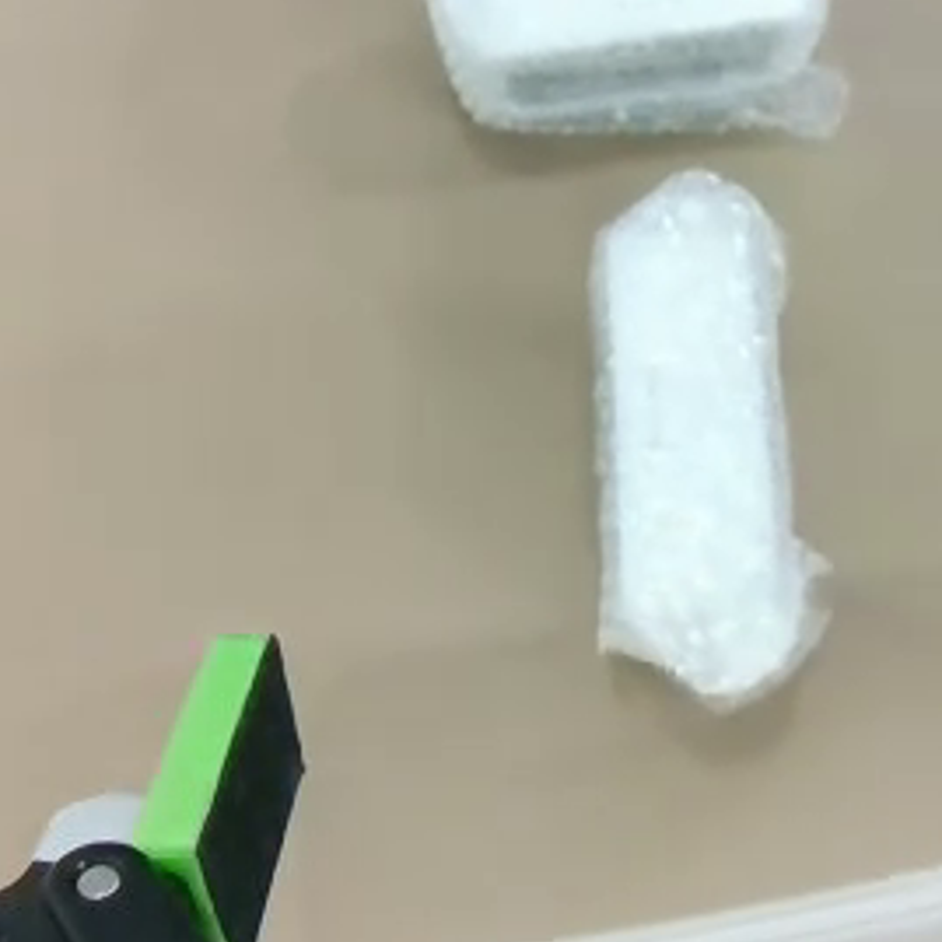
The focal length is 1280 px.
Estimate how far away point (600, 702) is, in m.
0.427
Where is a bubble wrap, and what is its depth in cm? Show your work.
Position in the image: (705, 569)
Endpoints: (599, 441), (785, 437)
Size in the image = sqrt((785 - 599)^2 + (441 - 437)^2) = 186 px
Physical size: about 5.8 cm
Distance from the camera = focal length * physical size / size in the image = 1280 * 5.8 / 186 = 39.9 cm
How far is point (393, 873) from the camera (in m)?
0.396
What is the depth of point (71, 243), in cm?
51.0
